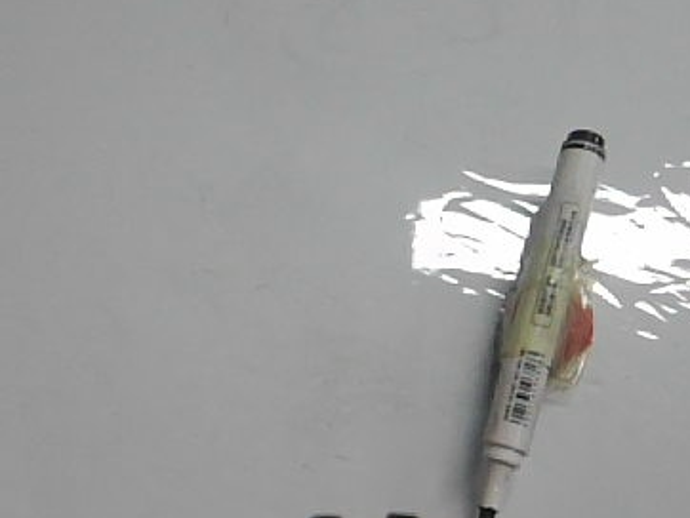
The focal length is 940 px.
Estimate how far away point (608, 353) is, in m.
0.32
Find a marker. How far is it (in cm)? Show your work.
Location: (546, 320)
Edges: (501, 326), (592, 340)
Apparent span = √((592 - 501)² + (340 - 326)²) = 92 px
True span ≈ 3.1 cm
Distance from the camera = focal length · true span / apparent span = 940 · 3.1 / 92 = 31.7 cm
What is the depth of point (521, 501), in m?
0.30
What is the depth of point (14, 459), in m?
0.29
